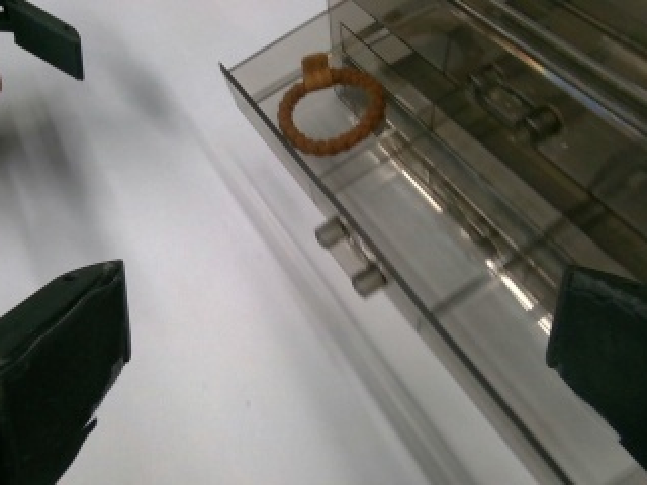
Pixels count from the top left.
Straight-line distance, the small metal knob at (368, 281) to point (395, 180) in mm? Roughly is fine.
About 95 mm
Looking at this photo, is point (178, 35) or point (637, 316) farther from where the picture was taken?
Point (178, 35)
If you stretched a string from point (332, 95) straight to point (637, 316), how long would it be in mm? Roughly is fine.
About 237 mm
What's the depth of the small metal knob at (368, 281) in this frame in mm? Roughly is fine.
About 166 mm
